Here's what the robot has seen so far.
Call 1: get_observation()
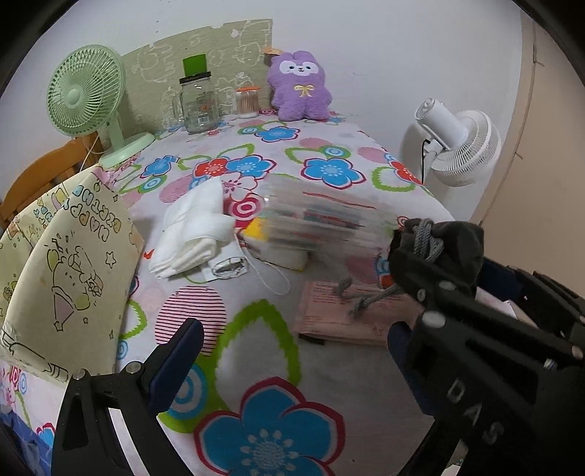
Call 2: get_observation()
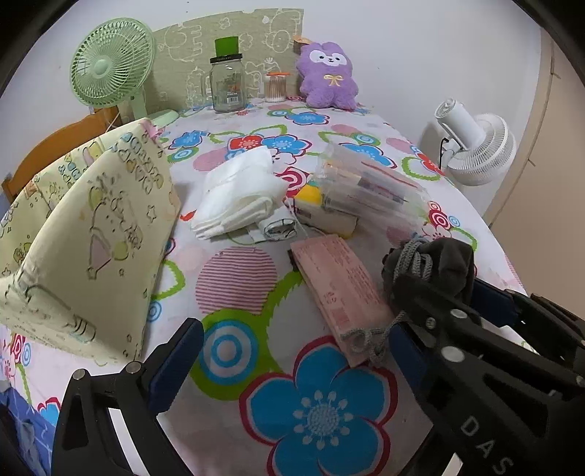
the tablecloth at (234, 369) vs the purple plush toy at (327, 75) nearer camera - The tablecloth
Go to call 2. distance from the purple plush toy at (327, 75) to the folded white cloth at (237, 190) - 0.438m
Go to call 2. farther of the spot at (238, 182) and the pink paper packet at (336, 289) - The spot at (238, 182)
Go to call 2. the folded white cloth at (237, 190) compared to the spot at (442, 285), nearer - The spot at (442, 285)
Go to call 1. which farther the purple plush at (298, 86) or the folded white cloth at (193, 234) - The purple plush
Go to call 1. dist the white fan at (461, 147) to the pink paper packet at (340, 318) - 0.656m
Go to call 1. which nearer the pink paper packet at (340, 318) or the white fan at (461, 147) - The pink paper packet
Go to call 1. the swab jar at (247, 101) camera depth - 0.434m
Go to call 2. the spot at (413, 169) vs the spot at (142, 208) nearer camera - The spot at (142, 208)
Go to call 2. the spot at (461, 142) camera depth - 0.470m
